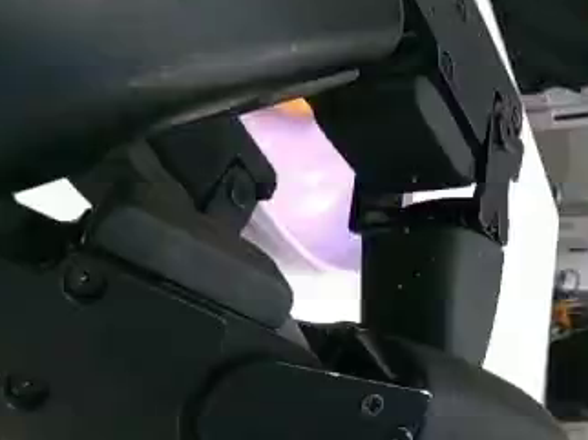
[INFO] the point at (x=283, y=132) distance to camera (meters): 0.339
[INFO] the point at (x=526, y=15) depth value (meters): 0.954
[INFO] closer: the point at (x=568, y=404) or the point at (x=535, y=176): point at (x=535, y=176)
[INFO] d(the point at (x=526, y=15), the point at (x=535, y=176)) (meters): 0.301
